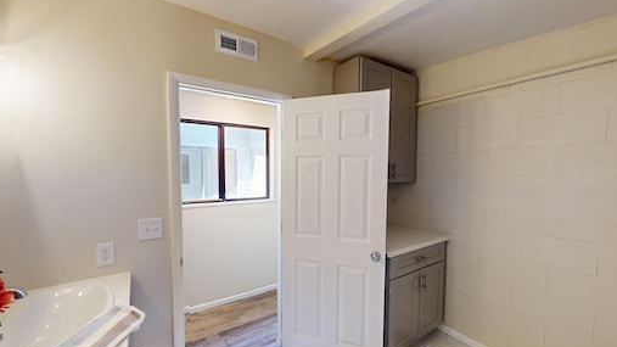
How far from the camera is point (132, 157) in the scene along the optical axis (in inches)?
56.1

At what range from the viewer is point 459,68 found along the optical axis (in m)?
2.35

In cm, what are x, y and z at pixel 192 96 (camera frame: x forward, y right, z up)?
(273, -120, 78)

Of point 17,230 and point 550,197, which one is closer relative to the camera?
point 17,230

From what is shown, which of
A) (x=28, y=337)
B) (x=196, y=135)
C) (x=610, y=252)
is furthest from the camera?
(x=196, y=135)

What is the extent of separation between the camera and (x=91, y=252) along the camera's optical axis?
1307 millimetres

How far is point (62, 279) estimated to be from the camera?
123 centimetres

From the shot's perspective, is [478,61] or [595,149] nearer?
[595,149]

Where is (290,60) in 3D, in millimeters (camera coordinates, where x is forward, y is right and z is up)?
(2088, -151, 854)

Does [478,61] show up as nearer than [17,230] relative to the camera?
No

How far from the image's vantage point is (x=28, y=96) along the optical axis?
1.17m

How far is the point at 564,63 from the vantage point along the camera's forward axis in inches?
72.9

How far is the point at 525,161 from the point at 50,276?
9.49ft

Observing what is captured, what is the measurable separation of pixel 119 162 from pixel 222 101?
1687mm

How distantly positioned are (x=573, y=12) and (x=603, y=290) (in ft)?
5.26

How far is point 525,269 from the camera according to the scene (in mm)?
1961

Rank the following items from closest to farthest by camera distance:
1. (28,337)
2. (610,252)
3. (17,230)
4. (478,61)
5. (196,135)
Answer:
(28,337), (17,230), (610,252), (478,61), (196,135)

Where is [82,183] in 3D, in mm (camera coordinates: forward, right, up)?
(1289, -1145, -51)

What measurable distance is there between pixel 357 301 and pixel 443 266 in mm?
970

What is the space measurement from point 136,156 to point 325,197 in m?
1.19

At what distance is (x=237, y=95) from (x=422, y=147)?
5.63 ft

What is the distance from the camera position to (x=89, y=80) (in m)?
1.31

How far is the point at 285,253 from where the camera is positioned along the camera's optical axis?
2.00m
